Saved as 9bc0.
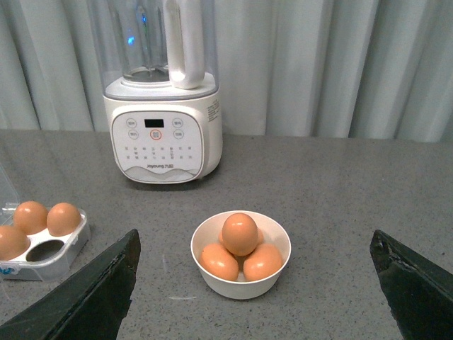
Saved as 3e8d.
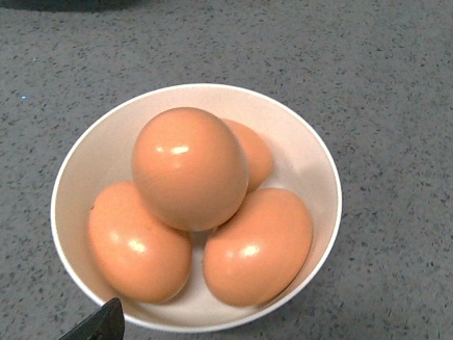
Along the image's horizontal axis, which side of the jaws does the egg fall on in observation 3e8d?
Left.
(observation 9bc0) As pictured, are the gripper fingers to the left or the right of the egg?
Right.
